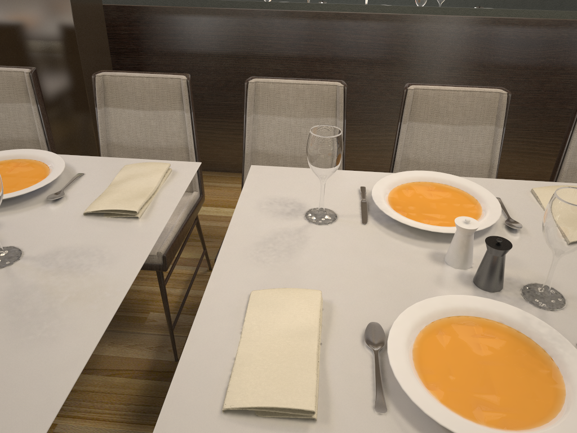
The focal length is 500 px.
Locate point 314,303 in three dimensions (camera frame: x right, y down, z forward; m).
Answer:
(0.05, 0.20, 0.93)

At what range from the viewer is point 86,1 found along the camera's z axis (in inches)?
90.5

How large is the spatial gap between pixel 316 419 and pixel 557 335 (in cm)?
45

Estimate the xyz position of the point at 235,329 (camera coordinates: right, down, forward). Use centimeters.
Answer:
(-10, 24, 90)

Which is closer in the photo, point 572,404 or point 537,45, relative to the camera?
point 572,404

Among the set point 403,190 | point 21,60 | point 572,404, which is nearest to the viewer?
point 572,404

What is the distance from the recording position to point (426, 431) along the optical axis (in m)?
0.73

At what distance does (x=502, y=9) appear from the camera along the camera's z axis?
270 cm

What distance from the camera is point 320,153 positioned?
44.3 inches

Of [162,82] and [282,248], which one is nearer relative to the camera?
[282,248]

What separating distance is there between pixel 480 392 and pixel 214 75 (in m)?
2.42

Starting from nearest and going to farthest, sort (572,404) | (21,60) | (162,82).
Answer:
(572,404) < (162,82) < (21,60)

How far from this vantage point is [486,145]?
70.8 inches

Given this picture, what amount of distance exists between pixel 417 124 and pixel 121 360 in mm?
1366

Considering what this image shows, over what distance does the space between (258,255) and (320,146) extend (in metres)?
0.28

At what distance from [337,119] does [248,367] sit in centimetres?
116

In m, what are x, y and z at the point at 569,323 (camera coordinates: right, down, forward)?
(0.53, 0.24, 0.93)

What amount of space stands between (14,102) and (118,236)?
1073 millimetres

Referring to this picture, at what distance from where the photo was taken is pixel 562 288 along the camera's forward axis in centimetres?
102

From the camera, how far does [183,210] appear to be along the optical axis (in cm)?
181

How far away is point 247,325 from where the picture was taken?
0.91 meters

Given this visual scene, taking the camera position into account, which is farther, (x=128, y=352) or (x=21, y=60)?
(x=21, y=60)

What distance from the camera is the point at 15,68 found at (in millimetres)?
1865
